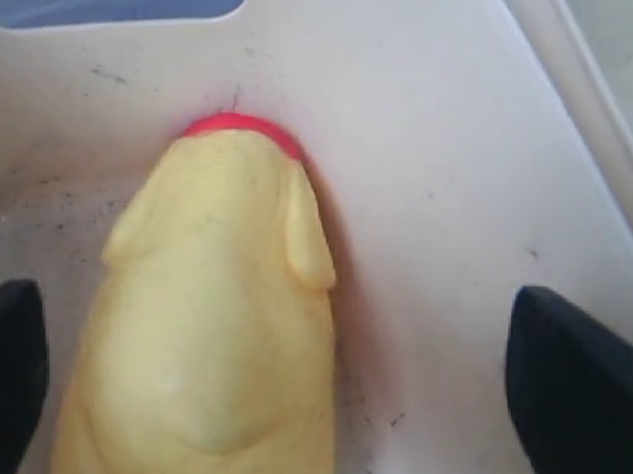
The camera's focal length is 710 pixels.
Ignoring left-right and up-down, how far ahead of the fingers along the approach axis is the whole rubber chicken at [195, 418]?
Close to 4.3cm.
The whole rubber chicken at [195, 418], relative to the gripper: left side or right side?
Confirmed: left.
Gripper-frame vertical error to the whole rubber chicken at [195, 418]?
Move 5.5cm down.
